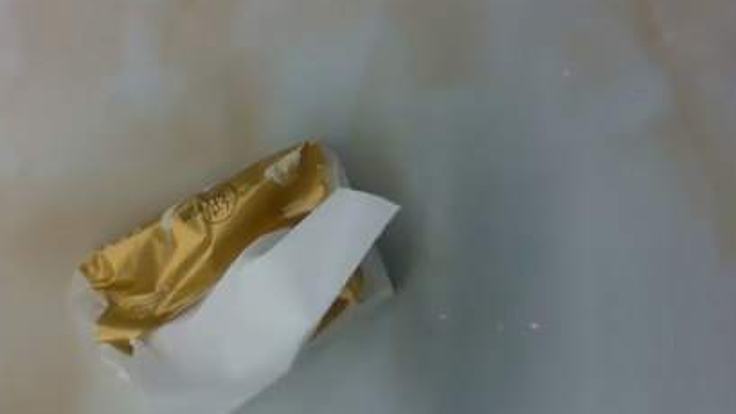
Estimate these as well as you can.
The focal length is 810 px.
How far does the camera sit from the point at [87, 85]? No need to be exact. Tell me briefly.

Approximately 42 centimetres.

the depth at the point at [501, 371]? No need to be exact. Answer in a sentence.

The depth is 43 centimetres.

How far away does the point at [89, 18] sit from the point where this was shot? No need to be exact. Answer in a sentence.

I'd say 42 centimetres.

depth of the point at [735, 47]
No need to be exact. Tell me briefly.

Around 45 centimetres.

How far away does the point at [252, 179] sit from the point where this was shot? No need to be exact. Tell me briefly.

Roughly 40 centimetres.

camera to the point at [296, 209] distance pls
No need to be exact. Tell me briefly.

40 centimetres, roughly.

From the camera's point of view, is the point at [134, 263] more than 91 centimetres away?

No

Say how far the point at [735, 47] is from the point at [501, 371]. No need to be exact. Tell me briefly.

Straight line: 21 centimetres.

